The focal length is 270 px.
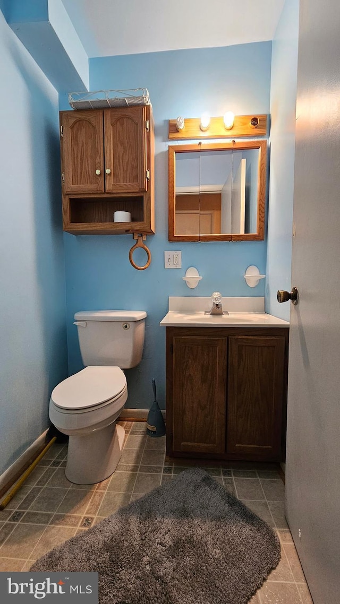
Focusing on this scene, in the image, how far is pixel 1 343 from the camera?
1295mm

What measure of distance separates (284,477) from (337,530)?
836 millimetres

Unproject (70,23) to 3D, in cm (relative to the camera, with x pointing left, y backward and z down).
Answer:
(54, -150, -153)

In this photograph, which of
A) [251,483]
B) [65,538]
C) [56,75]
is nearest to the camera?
[65,538]

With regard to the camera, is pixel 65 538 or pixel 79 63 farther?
pixel 79 63

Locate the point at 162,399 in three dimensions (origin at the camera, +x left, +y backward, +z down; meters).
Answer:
(0.05, -1.92, 0.69)

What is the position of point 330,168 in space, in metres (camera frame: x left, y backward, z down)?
(-0.41, -0.70, -0.34)

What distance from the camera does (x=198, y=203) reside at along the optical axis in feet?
5.76

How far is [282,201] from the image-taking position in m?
1.47

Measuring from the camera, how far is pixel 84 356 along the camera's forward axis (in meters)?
1.74

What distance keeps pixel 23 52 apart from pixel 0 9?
18 cm

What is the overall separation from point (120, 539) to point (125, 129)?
1939 millimetres

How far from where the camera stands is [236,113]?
1.71 m

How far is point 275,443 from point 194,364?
572mm

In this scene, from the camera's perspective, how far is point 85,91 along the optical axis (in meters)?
1.71

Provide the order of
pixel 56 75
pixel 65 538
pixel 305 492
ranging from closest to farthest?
pixel 305 492, pixel 65 538, pixel 56 75

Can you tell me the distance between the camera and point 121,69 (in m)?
1.76

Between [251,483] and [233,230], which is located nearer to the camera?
[251,483]

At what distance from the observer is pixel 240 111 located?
170 centimetres

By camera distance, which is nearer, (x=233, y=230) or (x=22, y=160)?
(x=22, y=160)

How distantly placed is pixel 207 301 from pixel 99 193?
940 millimetres

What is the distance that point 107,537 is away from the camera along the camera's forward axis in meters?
1.02

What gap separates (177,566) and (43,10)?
2367 mm
